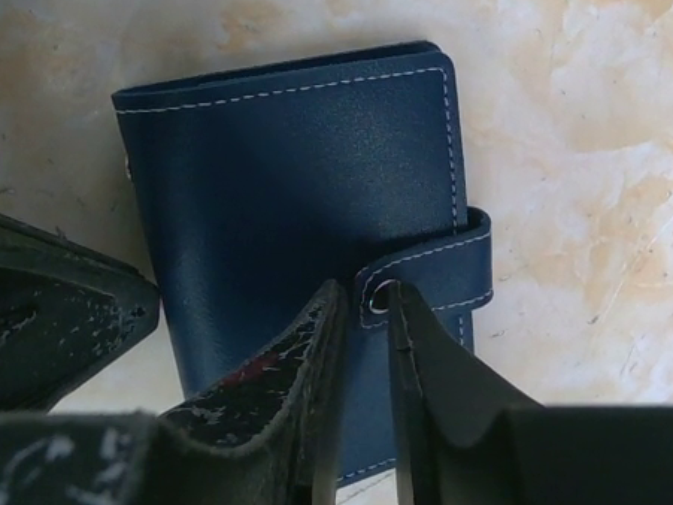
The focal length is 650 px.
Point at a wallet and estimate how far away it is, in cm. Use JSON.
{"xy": [294, 157], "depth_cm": 14.0}
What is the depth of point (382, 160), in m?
0.15
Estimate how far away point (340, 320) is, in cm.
13.2
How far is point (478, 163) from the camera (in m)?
0.17
